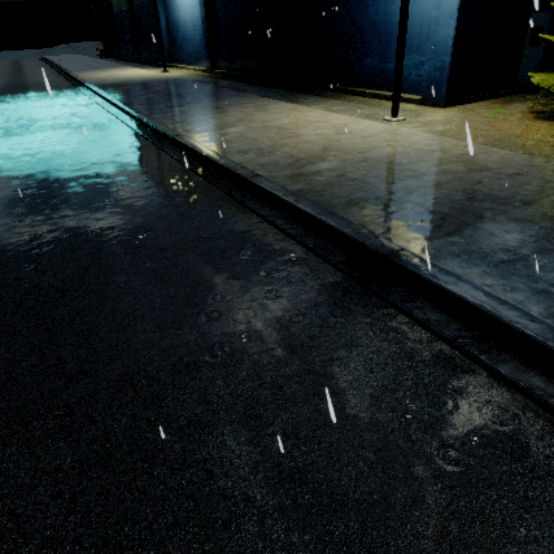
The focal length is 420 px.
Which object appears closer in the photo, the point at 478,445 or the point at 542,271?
the point at 478,445

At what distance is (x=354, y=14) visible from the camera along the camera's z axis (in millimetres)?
16563

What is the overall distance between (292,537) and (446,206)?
522 cm

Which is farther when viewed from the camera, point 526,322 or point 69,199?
point 69,199

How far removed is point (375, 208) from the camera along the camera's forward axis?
6459 mm

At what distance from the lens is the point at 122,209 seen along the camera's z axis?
24.7ft

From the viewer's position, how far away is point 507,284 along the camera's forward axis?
4.54 meters

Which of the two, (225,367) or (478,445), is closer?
(478,445)

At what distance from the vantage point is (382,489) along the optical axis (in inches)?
116

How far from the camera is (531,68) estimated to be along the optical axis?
16.4 meters

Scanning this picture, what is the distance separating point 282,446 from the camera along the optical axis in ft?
10.5

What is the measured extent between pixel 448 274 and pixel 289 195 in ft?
10.4

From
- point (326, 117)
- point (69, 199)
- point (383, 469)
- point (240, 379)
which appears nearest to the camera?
point (383, 469)

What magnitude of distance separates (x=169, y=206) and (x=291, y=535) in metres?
6.02

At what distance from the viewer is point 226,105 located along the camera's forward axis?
50.3 feet

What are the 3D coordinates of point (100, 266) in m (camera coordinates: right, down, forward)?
(-2.47, -0.16, 5.75)

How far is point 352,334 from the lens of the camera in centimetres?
435

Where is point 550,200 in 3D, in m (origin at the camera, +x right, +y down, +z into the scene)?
(4.22, -1.20, 6.45)

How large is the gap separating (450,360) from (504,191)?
164 inches

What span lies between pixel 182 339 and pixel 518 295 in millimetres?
3523

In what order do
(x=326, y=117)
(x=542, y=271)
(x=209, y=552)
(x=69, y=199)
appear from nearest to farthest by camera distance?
(x=209, y=552)
(x=542, y=271)
(x=69, y=199)
(x=326, y=117)

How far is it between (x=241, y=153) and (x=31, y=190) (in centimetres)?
461

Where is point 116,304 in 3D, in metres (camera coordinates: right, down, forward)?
(-1.93, 0.32, 4.96)
